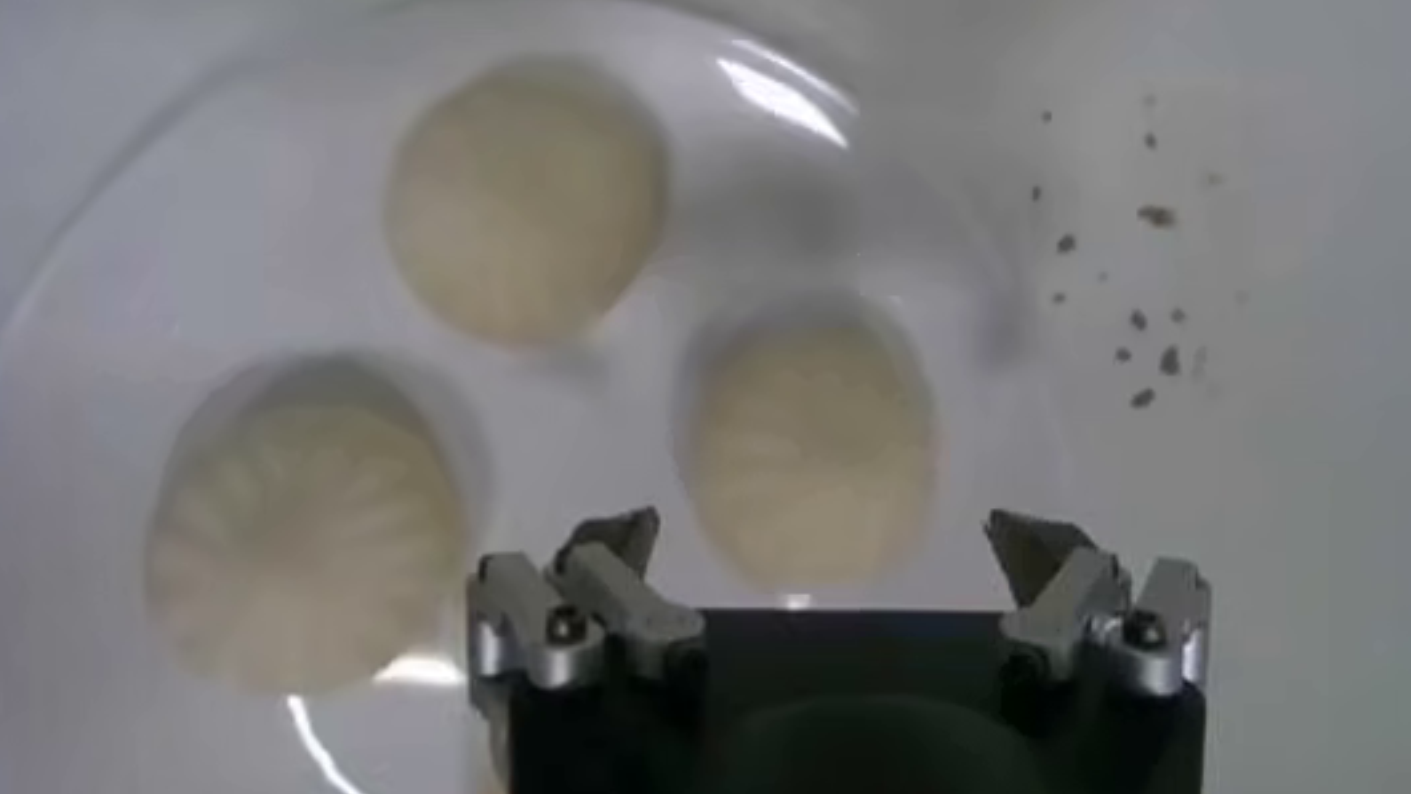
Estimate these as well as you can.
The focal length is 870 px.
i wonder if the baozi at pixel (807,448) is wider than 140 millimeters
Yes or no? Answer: No
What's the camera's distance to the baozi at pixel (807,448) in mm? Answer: 289
